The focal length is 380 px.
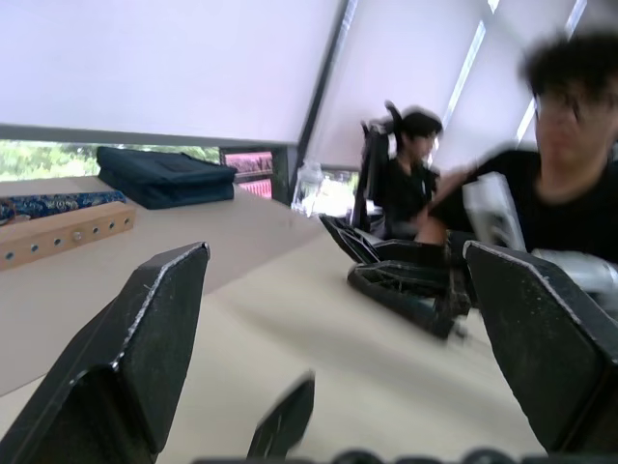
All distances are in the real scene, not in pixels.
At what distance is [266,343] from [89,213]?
29.8 cm

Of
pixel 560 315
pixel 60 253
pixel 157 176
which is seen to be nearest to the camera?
pixel 560 315

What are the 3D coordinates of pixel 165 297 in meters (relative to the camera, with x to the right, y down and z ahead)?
(-0.027, 0.013, 0.073)

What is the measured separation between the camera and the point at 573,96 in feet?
2.004

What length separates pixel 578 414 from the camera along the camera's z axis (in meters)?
0.063

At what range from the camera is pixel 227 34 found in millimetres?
931

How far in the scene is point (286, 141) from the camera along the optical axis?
1.264 meters

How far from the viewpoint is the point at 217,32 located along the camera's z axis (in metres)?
0.909

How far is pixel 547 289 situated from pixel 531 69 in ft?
2.417

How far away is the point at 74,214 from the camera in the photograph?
482 millimetres

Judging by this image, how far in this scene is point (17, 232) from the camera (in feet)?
1.311

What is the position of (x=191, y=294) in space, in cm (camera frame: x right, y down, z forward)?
(-2.7, 1.5, 9.0)

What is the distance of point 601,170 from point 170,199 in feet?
2.629

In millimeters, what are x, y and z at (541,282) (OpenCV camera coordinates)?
(44, 10, 72)

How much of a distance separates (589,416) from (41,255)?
49.3 cm

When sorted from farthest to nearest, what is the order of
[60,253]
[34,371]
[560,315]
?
[60,253] > [34,371] > [560,315]

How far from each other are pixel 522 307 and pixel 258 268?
494 mm

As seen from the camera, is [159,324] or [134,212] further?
[134,212]

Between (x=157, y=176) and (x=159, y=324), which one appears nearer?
(x=159, y=324)

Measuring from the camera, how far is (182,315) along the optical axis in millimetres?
83

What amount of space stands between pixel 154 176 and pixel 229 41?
501mm

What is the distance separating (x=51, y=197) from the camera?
0.519 metres

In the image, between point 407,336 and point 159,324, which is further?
point 407,336
